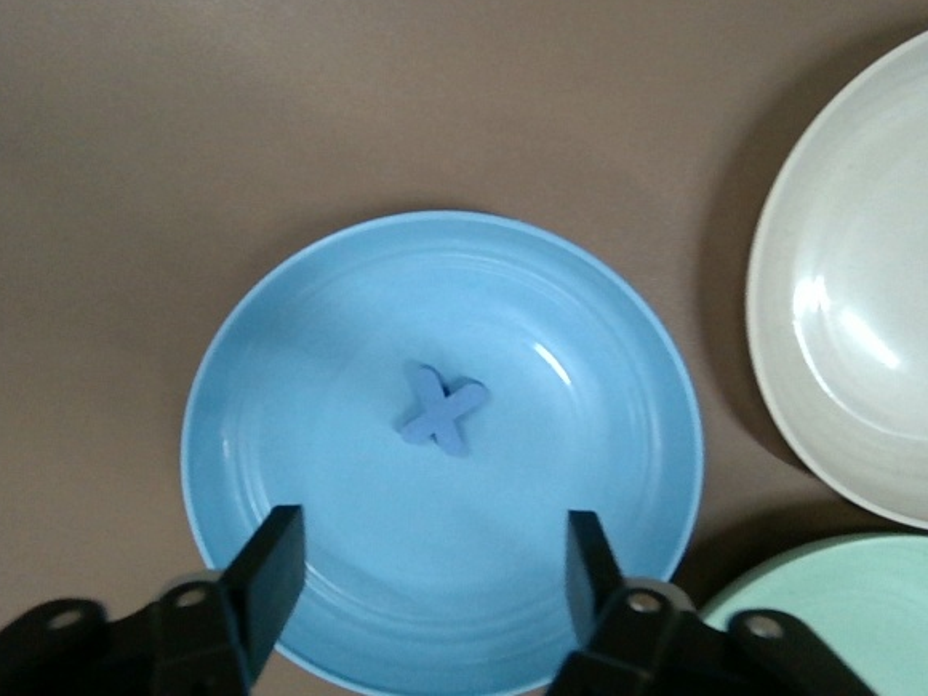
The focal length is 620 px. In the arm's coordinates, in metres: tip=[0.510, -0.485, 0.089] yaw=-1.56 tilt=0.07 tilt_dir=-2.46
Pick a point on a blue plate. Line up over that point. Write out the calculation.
Blue plate: pixel (442, 380)
Going straight down, the gripper lands at: (439, 440)
Offset right in the picture ≈ 0.002 m
Offset up in the picture ≈ 0.025 m
Picture right, in the arm's axes = (cos(yaw), sin(yaw)) = (cos(-1.56), sin(-1.56)) = (0.011, -1.000)
Picture up, in the arm's axes = (-sin(yaw), cos(yaw)) = (1.000, 0.011)
Move = offset right * picture right + offset up * picture up = 0.002 * (0.011, -1.000) + 0.025 * (1.000, 0.011) = (0.025, -0.002) m
Goal = tip + move = (0.510, -0.485) + (0.025, -0.002) = (0.535, -0.487) m
Distance to move = sqrt(0.025^2 + (-0.002)^2) = 0.025 m
Lined up to begin with (within 0.02 m)? 0.025 >= 0.02, so no
